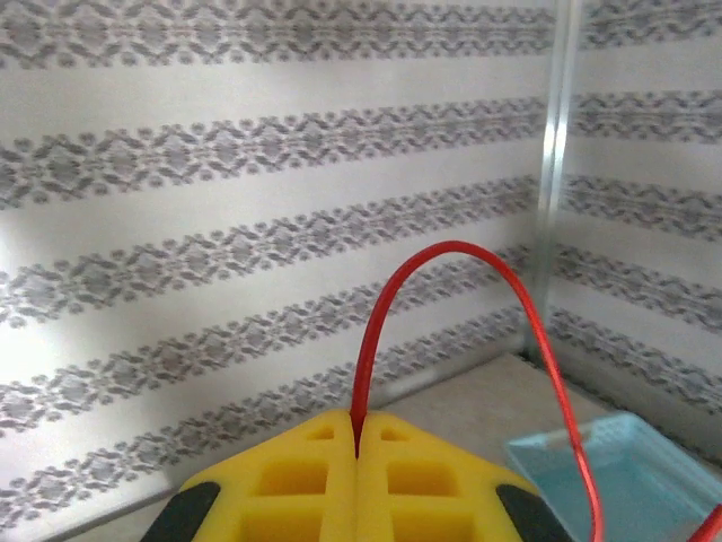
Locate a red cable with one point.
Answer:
(454, 247)

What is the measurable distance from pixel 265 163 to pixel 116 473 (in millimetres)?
478

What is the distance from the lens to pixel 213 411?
66.0 centimetres

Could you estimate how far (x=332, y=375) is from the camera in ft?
2.451

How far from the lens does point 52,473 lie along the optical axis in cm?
57.3

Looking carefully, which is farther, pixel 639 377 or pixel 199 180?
pixel 639 377

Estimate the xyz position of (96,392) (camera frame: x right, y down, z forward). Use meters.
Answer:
(-0.333, 0.152, 0.569)

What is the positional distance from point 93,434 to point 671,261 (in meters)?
0.877

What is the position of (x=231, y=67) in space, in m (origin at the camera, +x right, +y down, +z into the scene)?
(-0.146, -0.249, 0.530)

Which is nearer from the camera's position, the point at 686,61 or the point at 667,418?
the point at 686,61

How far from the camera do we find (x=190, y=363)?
0.620 meters

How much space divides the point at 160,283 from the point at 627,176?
725 millimetres

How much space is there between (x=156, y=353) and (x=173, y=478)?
20.9 cm

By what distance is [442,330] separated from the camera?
33.09 inches

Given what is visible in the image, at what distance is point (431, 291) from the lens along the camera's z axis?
79.7 centimetres

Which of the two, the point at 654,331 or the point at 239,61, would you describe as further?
the point at 654,331

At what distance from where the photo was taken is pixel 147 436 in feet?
2.037

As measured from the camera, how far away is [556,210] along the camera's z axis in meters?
0.842
